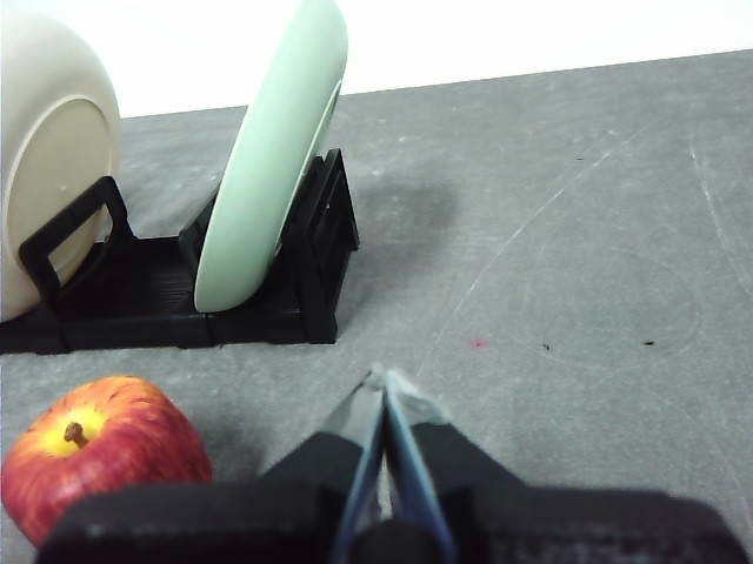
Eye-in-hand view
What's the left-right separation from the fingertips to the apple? Left: 99 mm.
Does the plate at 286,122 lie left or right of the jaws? Left.
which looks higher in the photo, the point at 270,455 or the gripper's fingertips The gripper's fingertips.
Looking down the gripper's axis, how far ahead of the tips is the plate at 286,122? About 126 mm.
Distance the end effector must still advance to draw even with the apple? About 47 mm.
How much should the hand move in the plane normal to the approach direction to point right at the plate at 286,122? Left: 43 mm, up: 53 mm.
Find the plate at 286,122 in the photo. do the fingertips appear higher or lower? Lower.
